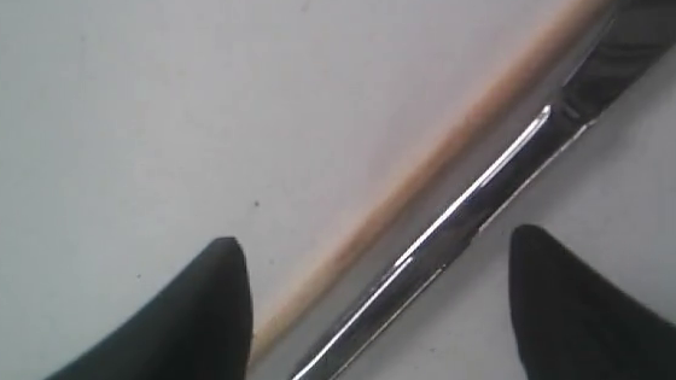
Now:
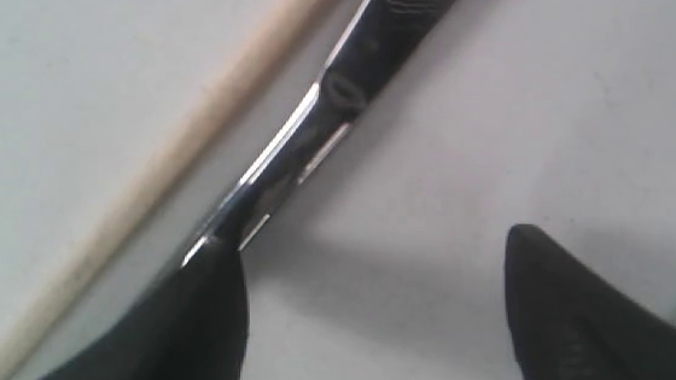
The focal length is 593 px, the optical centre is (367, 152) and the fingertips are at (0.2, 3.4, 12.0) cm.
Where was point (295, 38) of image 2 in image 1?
[528, 81]
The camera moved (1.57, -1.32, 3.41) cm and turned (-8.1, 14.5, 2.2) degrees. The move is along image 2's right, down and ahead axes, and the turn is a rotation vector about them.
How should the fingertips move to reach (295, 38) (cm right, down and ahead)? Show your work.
Same point in image 1: (528, 81)
Lens distortion: small
Without the rotation = (528, 81) rotated by (8.1, -14.5, -2.2) degrees = (372, -6)
Shift in x = 372 - 295 = 77 px
Pixels from centre = 372 - 367 = 5 px
Depth = (focal length * move right - pixels from centre * move ahead) / shift = (593 * 1.57 - 5 * 3.41) / 77 = (931.01 - 17.05) / 77 = 913.96 / 77 = 11.9 cm
Right of the camera = (x - centre x) * depth / focal length = (295 - 367) * 11.9 / 593 = -1.4 cm
Down from the camera = (y - centre y) * depth / focal length = (38 - 152) * 11.9 / 593 = -2.3 cm
From the fingertips = (right, down, depth) - fingertips = (-1.4, -2.3, 11.9) - (0.2, 3.4, 12.0) = (-1.6, -5.7, -0.1) cm
Between the fingers? no
